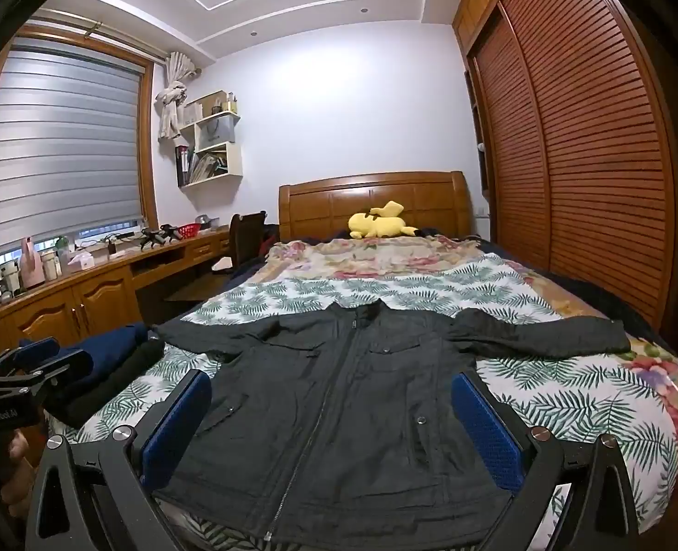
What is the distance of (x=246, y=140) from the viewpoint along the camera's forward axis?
202.8 centimetres

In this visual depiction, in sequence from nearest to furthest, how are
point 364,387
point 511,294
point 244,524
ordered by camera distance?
point 244,524 → point 364,387 → point 511,294

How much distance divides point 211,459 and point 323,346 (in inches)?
13.07

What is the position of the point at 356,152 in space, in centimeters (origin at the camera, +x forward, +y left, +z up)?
(196.4, -13.2, 89.1)

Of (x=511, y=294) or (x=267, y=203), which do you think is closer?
(x=511, y=294)

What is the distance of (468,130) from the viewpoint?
176.4cm

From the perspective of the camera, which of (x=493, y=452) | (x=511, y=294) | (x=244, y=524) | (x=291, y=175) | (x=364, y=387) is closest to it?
(x=493, y=452)

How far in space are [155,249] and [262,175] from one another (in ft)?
3.541

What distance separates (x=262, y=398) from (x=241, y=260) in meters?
1.224

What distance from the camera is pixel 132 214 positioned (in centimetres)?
154.8

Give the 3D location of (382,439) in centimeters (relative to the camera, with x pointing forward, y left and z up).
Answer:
(29.3, -5.2, -18.8)

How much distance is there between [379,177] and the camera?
194.1 centimetres

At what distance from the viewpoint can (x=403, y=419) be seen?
32.5 cm

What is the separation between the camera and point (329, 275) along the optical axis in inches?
48.67

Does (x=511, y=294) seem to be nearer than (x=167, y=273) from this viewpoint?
Yes

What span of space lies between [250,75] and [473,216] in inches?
82.08

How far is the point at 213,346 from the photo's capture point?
599mm

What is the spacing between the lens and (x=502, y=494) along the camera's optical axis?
0.572 ft

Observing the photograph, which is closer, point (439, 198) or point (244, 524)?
point (244, 524)

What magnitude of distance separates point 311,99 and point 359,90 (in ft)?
1.182

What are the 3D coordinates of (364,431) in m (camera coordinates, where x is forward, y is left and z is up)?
(0.314, -0.032, -0.189)

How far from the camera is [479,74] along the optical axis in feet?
4.225

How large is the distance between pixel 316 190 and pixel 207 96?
1.291 metres
